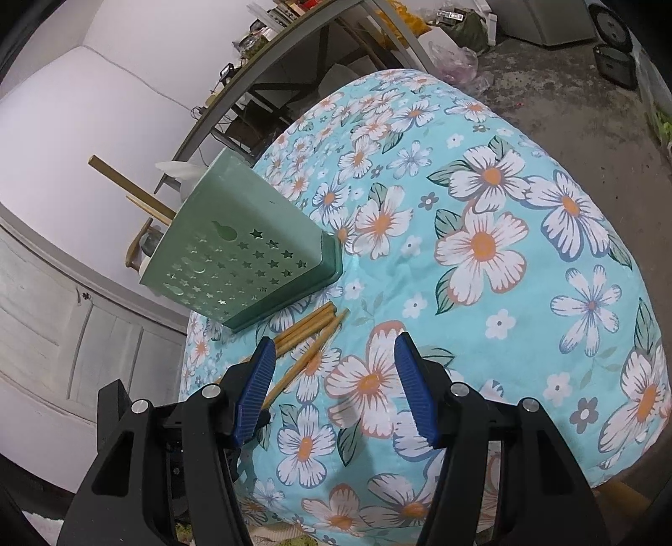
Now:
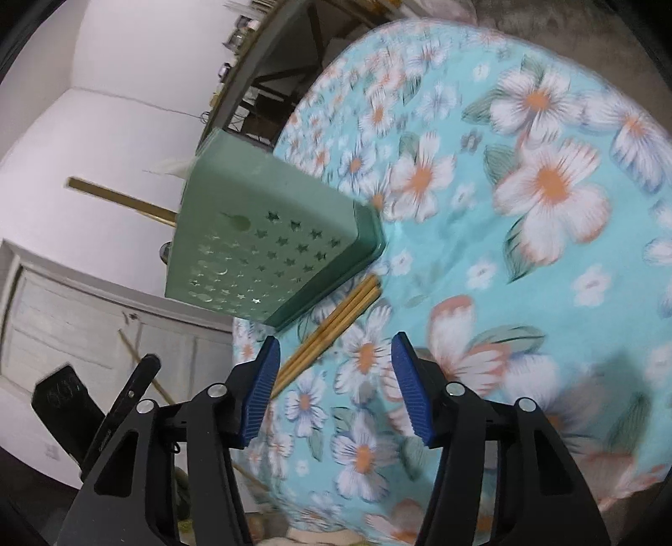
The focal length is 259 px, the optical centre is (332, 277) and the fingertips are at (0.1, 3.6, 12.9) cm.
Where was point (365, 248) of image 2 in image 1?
[325, 272]
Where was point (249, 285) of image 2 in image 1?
[219, 287]
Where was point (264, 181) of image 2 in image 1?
[256, 202]
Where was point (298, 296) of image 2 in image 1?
[260, 304]
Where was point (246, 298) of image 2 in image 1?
[213, 298]
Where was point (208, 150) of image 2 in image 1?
[215, 165]
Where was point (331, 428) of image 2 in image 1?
[279, 422]
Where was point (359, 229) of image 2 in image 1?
[323, 256]
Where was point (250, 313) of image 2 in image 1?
[213, 312]
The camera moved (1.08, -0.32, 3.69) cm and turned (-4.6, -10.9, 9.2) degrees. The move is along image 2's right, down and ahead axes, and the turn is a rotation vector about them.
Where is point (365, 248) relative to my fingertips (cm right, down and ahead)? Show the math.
Same point in image 1: (325, 272)
Lens distortion: small
With the camera's turn undone = (325, 272) rotated by (4.6, 10.9, -9.2) degrees = (372, 248)
Parallax in x = 372 - 365 = 7 px, too small to triangulate
Estimated depth: about 19.0 cm
Right of the camera = (x - centre x) * depth / focal length = (365 - 332) * 19.0 / 259 = 2.4 cm
Down from the camera = (y - centre y) * depth / focal length = (248 - 277) * 19.0 / 259 = -2.1 cm
Offset = (right, down, depth) - fingertips = (2.4, -2.1, 19.0) - (0.1, 3.6, 12.9) = (2.3, -5.7, 6.1) cm
Is that point where the fingertips would close? no
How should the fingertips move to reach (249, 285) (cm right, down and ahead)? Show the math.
Same point in image 1: (219, 287)
Lens distortion: too large to triangulate
Estimated depth: about 22.5 cm
Right of the camera: about -7.5 cm
Down from the camera: about 0.7 cm
Offset = (right, down, depth) - fingertips = (-7.5, 0.7, 22.5) - (0.1, 3.6, 12.9) = (-7.6, -2.9, 9.6) cm
Is that point where the fingertips would close? no
